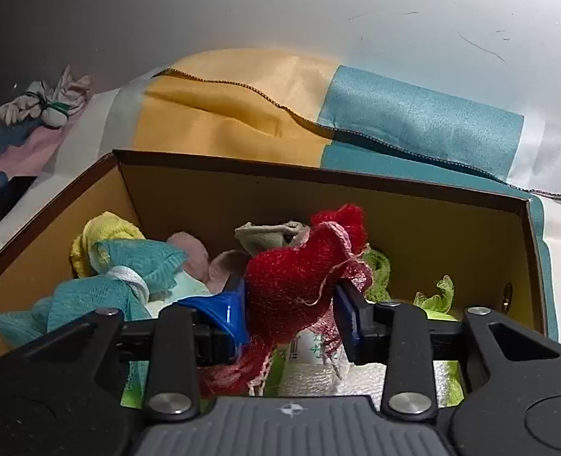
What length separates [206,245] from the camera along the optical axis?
347 mm

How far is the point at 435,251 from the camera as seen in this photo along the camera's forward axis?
268 mm

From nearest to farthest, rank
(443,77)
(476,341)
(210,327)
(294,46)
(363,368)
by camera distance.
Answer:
(476,341)
(210,327)
(363,368)
(443,77)
(294,46)

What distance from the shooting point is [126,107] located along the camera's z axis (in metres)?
0.460

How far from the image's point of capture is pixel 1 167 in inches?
21.70

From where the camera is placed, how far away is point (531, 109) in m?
0.413

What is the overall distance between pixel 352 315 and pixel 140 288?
141 mm

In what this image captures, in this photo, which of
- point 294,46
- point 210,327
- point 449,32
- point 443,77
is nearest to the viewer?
point 210,327

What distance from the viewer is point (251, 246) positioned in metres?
0.283

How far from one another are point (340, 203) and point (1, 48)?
920 mm

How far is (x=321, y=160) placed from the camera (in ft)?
1.392

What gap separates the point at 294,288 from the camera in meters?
0.131

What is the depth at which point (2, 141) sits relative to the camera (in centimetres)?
62.5

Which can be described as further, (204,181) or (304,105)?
(304,105)

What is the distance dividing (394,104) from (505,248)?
254 mm

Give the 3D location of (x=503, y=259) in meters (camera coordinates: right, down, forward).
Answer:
(0.146, 0.024, 0.241)

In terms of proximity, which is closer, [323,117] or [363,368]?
[363,368]

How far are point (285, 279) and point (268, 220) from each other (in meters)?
0.178

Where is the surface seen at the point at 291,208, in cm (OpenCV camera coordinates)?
(0.8, -1.4, 29.3)

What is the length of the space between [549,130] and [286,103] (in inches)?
12.63

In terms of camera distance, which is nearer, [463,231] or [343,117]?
[463,231]

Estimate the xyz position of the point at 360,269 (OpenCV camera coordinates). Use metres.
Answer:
(0.027, 0.014, 0.137)

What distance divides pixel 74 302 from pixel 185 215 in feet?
0.558
